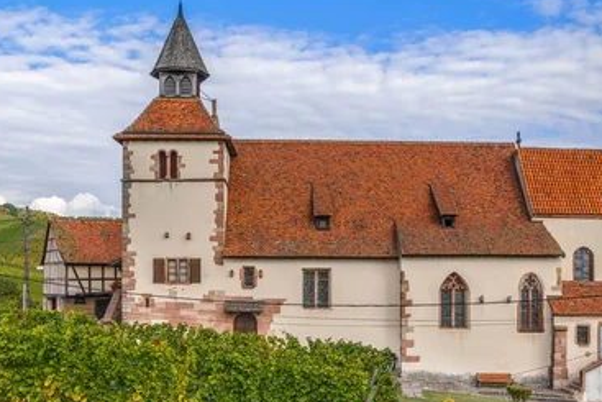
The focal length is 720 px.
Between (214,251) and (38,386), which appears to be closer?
(38,386)

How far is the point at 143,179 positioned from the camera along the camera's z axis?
33098 millimetres

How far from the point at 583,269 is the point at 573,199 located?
3.42 meters

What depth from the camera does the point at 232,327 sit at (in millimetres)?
32508

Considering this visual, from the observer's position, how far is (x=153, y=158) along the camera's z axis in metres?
33.2

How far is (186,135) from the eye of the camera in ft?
108

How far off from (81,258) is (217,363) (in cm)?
2399

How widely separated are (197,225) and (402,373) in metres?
11.4

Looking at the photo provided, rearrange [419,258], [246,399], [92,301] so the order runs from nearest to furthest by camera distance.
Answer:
1. [246,399]
2. [419,258]
3. [92,301]

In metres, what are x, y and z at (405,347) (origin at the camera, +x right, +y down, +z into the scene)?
(4.73, 6.58, 32.18)

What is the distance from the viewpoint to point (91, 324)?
1859 cm

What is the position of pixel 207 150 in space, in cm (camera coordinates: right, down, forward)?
(-425, -230, 3305)

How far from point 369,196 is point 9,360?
817 inches

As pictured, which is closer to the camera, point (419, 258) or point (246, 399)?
point (246, 399)

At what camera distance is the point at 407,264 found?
105 ft

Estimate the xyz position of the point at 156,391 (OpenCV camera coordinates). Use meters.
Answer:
(-3.26, 4.30, 16.21)

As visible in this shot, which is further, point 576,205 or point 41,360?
point 576,205

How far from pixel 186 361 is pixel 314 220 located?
1772 centimetres

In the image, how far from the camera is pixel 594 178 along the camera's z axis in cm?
3526

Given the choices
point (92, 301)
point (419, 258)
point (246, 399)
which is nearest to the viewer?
point (246, 399)

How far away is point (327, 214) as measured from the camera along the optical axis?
3320 centimetres

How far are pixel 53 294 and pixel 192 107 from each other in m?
14.3

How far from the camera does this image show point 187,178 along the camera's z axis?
1300 inches
